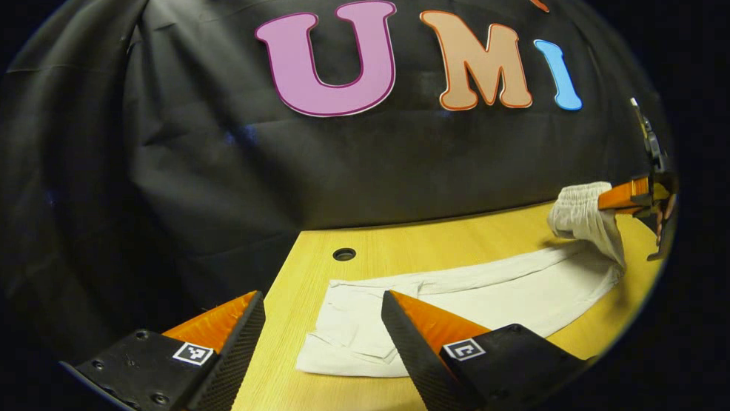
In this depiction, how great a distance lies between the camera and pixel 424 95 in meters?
0.477

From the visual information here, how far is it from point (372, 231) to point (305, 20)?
2.016 ft

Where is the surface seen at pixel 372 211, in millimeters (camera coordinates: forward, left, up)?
(609, -21, -17)

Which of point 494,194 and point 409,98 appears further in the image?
point 494,194

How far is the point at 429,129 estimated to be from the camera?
518mm

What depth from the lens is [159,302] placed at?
0.441 m

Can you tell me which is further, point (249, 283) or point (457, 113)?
point (249, 283)

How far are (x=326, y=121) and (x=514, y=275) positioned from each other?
531 mm

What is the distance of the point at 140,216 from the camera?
1.430ft

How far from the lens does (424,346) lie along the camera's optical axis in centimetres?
8.3

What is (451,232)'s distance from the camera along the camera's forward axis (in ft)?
1.893

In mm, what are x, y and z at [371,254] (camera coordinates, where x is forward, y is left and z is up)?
(520, -16, -123)

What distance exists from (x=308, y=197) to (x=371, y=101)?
300 mm

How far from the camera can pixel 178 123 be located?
1.316ft

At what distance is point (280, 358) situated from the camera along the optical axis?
0.836 feet

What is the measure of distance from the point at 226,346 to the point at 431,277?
39.7 cm

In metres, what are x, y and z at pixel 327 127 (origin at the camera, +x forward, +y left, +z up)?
(0.493, 0.079, 0.197)

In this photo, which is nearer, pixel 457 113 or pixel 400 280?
pixel 400 280

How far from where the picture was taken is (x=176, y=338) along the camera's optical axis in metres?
0.063

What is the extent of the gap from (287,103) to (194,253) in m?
0.537

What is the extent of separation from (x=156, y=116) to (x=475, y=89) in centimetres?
79.6
